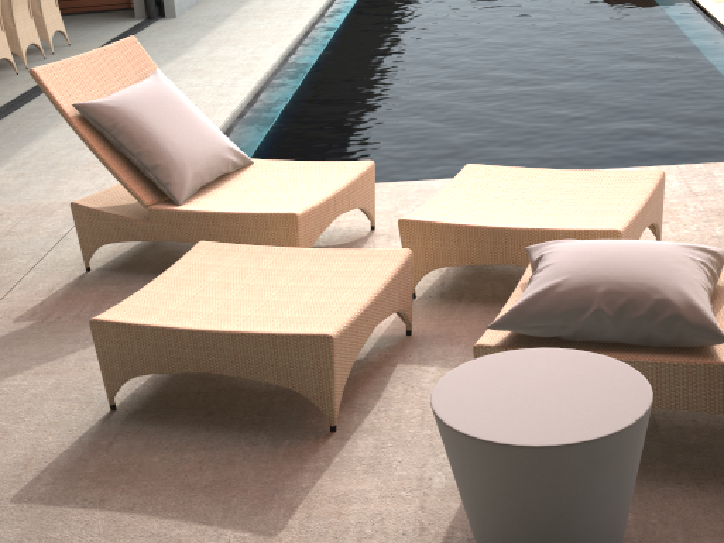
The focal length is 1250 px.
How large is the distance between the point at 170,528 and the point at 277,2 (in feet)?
39.2

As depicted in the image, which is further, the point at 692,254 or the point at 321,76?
the point at 321,76

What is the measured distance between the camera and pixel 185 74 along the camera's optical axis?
34.6ft

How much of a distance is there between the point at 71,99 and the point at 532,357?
2595 mm

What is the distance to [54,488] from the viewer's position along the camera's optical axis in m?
3.35

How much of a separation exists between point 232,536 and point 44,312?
1827mm

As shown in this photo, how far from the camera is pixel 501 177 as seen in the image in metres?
4.71

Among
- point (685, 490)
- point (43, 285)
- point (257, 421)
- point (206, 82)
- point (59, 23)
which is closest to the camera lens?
point (685, 490)

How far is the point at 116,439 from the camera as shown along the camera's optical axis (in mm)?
3586

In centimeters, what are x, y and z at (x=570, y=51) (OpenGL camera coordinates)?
(169, 178, -997)

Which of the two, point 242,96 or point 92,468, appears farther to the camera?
point 242,96

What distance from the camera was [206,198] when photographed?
484 cm

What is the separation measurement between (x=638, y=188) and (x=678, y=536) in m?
1.79

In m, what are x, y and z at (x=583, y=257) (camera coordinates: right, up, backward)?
(0.59, 0.04, -3.34)

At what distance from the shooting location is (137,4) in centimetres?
1393

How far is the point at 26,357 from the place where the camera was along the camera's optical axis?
166 inches

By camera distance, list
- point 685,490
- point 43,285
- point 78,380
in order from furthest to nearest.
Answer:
point 43,285
point 78,380
point 685,490

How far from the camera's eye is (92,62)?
5.04 m

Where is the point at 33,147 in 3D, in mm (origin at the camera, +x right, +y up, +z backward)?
(-2250, 850, -8462)

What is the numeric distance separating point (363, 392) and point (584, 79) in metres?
5.73

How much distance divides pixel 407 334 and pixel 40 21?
8936 millimetres

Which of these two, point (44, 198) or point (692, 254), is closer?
point (692, 254)

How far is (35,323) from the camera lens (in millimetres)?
4492
